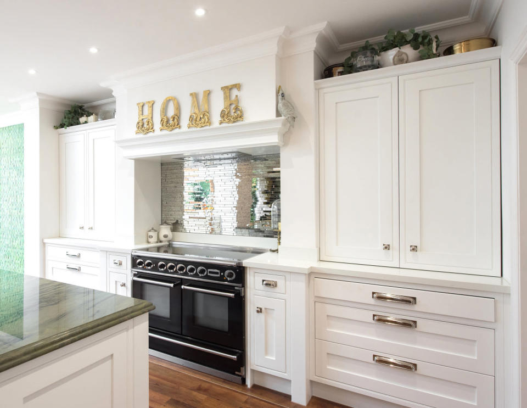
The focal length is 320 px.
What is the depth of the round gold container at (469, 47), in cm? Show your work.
Edge pixels: (443, 50), (495, 40)
Actual size ≈ 32.1 cm
Size in the image = √((495 − 443)² + (50 − 40)²) = 53 px
Depth = focal length × actual size ÷ size in the image = 320 × 32.1 ÷ 53 = 193.8 cm
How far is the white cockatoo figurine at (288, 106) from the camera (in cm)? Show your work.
Edge pixels: (278, 85), (291, 126)
Actual size ≈ 30.8 cm
Size in the image = √((291 − 278)² + (126 − 85)²) = 43 px
Depth = focal length × actual size ÷ size in the image = 320 × 30.8 ÷ 43 = 229.2 cm
